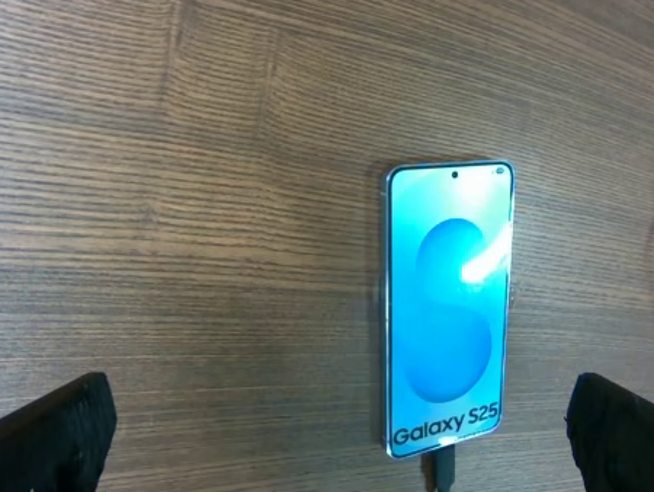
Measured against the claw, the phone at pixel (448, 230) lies right.
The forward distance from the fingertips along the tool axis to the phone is 5.0 in.
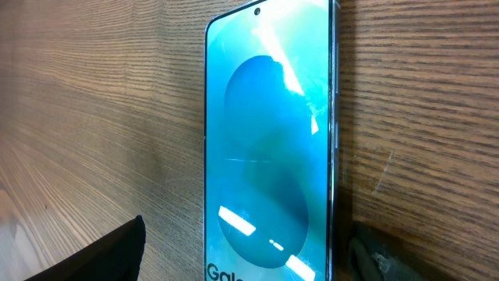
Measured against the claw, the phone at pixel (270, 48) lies right.
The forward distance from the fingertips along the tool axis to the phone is 1.7 in.
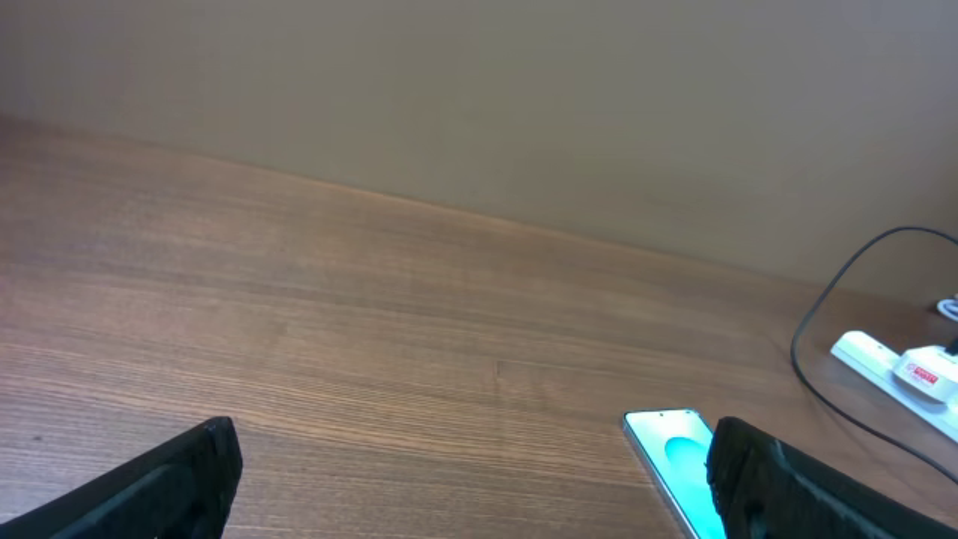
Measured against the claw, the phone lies right.
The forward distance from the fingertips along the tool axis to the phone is 7.6 in.
